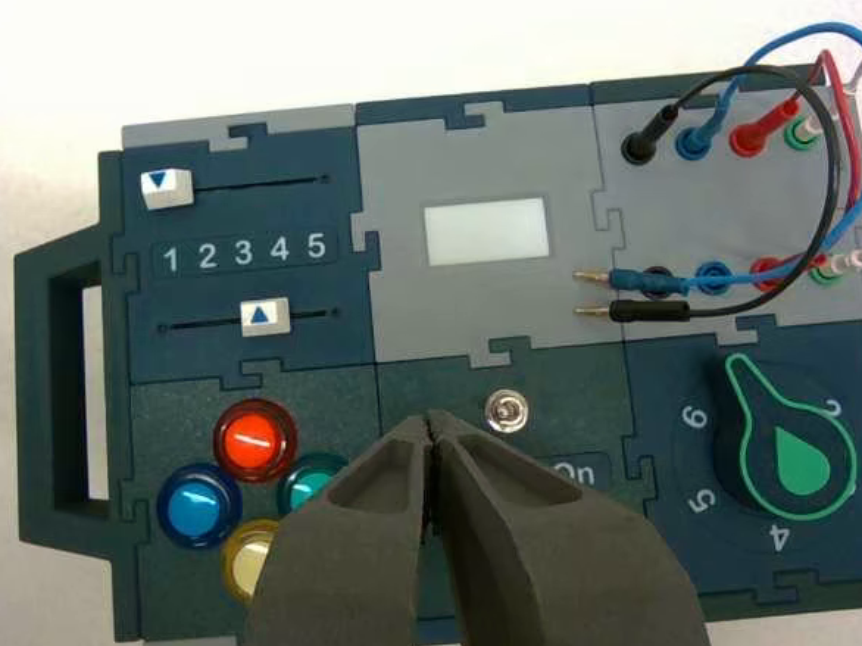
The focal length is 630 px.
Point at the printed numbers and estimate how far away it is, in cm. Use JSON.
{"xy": [244, 250], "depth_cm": 26.1}
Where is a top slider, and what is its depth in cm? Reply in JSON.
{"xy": [168, 192], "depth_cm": 25.1}
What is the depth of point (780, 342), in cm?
24.9
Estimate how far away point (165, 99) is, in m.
0.363
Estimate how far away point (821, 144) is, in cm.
25.9
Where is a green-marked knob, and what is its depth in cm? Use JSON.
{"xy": [789, 440], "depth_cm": 23.4}
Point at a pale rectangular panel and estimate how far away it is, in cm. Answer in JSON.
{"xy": [489, 233], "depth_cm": 26.0}
